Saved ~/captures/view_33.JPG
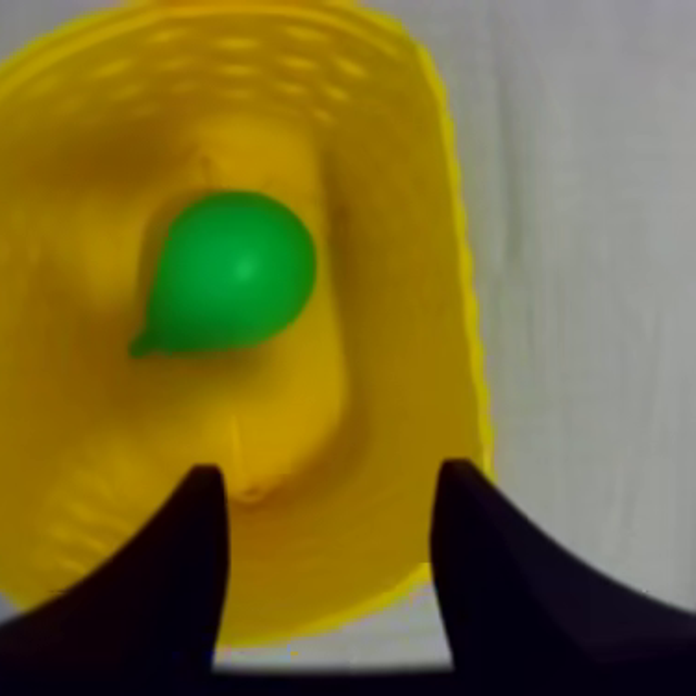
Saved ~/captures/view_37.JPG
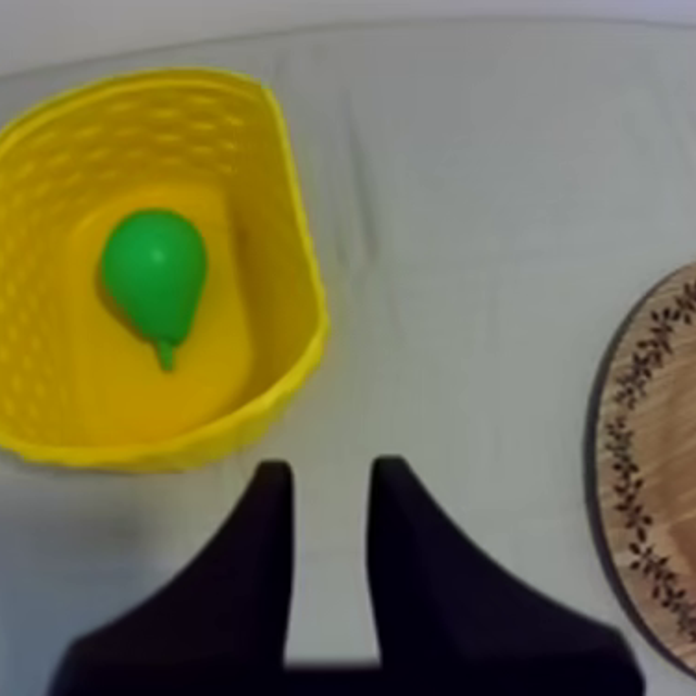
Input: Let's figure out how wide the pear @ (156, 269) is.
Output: 65 millimeters
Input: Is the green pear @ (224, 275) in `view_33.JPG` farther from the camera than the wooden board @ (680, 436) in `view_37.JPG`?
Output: No
